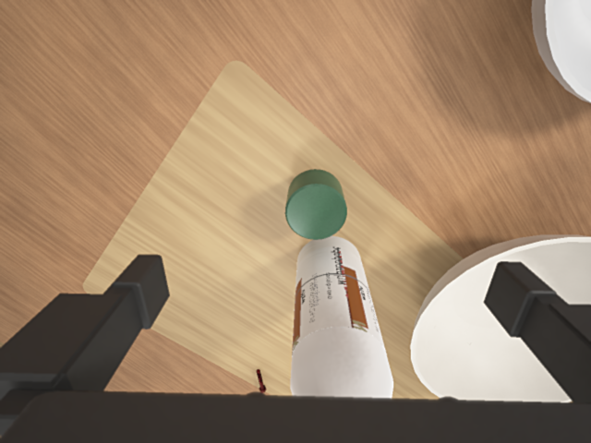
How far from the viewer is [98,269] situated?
24.6 centimetres

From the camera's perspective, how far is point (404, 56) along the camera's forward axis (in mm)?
171

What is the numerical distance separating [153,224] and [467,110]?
0.22 meters

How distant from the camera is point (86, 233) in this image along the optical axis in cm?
23.1

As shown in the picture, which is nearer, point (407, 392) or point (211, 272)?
point (211, 272)

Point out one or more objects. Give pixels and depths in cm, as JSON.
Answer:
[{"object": "bolt", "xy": [260, 382], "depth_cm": 29.6}, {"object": "bottle", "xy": [336, 326], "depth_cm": 14.8}, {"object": "bowl", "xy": [474, 337], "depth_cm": 25.7}, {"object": "cylinder", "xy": [316, 205], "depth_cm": 18.1}]

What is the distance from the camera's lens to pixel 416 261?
23.2 cm

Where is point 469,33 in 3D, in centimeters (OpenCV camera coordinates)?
(9.3, -10.0, 16.5)

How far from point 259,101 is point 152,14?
7.0 cm

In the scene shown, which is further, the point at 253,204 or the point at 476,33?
the point at 253,204

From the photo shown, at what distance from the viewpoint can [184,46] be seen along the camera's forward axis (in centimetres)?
17.2

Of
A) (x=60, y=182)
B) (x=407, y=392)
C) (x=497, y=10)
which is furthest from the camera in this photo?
(x=407, y=392)

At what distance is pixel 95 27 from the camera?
0.17 meters

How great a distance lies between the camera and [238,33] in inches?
6.63

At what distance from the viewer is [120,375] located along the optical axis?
306mm

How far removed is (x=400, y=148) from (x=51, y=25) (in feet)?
0.69

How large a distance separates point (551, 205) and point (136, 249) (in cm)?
29.7

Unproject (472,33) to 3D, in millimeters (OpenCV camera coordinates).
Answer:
(94, -100, 164)
